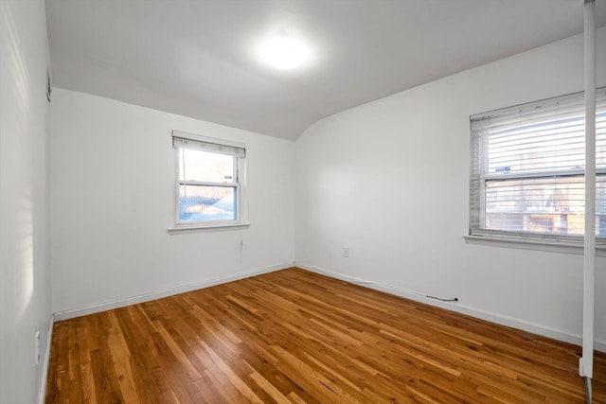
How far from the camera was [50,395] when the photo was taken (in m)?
1.44

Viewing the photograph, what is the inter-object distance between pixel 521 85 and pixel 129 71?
355 centimetres

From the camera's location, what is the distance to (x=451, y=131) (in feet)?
8.38

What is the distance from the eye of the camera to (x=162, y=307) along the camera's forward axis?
2654 millimetres

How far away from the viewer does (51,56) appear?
2023mm

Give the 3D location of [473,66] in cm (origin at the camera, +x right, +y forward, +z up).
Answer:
(166, 238, 131)

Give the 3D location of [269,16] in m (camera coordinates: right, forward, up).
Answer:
(-0.24, 1.72, 1.31)

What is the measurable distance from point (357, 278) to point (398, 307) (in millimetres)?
809

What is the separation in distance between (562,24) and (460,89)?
0.76 metres

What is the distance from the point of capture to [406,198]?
2.88 metres

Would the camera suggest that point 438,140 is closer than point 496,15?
No

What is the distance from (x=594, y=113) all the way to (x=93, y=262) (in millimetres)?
4176

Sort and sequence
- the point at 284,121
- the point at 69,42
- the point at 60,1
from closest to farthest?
the point at 60,1 < the point at 69,42 < the point at 284,121

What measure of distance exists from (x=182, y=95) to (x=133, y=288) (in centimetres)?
222

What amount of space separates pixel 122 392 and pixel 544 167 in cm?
352

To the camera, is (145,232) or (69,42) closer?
(69,42)

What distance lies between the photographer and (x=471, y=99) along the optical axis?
2.42 m

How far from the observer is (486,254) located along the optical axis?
2.34 meters

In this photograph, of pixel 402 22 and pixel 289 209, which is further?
pixel 289 209

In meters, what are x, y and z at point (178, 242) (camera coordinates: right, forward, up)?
(-1.56, 3.07, -0.51)

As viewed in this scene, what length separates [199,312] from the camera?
2520 millimetres

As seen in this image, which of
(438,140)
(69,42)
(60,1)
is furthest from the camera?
(438,140)

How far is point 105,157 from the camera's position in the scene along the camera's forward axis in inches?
102
